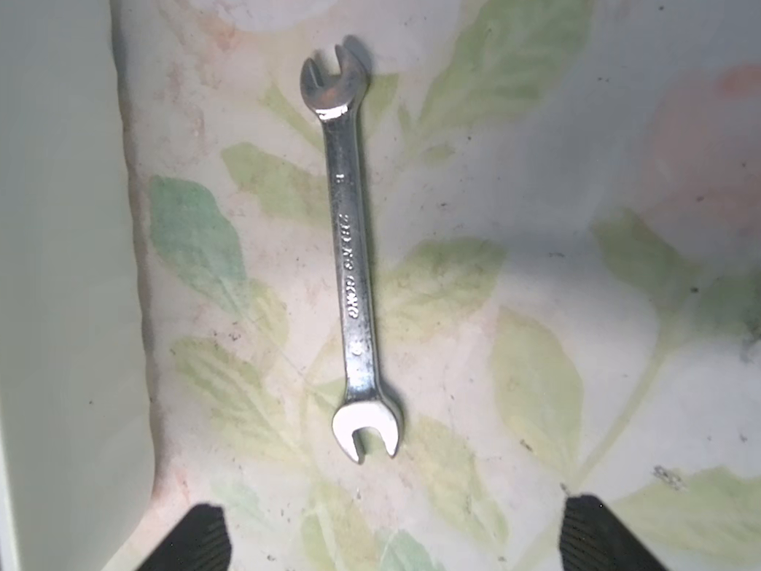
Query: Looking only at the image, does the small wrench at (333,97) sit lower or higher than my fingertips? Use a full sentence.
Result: The small wrench at (333,97) is higher in the image.
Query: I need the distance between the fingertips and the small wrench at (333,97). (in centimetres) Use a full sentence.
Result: Measured from the fingertips, the small wrench at (333,97) is 10.4 cm away.
